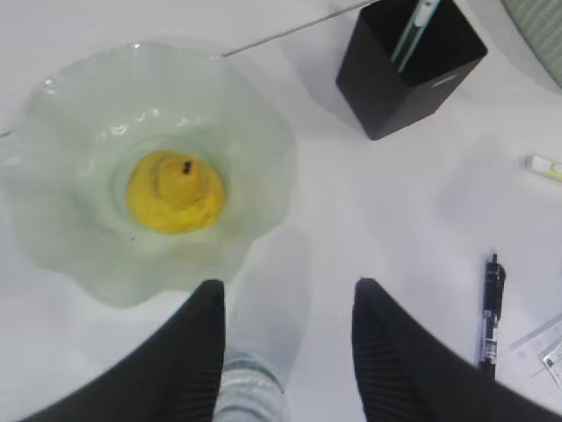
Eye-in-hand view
### Does the TCP fall short of the pen @ (496, 276) after 19 inches along its heading?
(A) Yes
(B) No
(B)

### how far is the pen @ (496, 276) off the gripper centerline, left or right?
(A) 7.2 inches to the left
(B) 7.2 inches to the right
(B)

